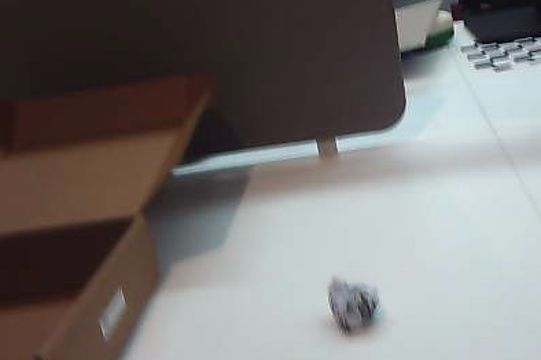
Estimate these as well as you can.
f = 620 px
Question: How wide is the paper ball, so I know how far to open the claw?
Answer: Roughly 3.6 cm.

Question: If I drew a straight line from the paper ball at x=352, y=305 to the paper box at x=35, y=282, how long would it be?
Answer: 29.6 cm

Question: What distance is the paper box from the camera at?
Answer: Somewhere near 54.0 cm.

